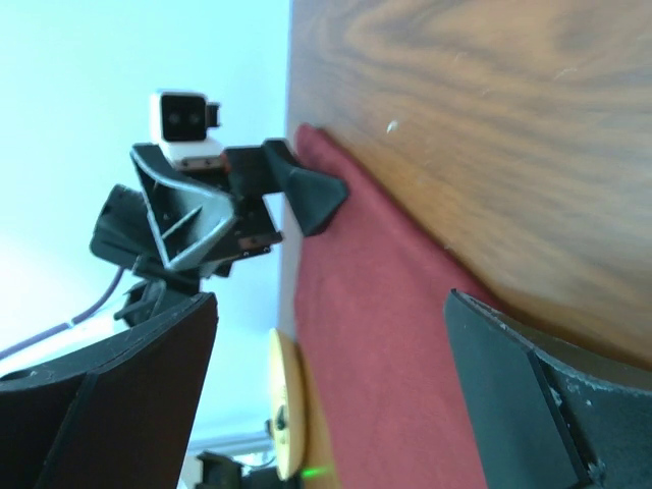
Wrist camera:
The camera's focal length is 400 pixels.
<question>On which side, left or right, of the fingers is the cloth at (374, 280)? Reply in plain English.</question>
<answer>To line up with the cloth at (374, 280), the gripper must shift right.</answer>
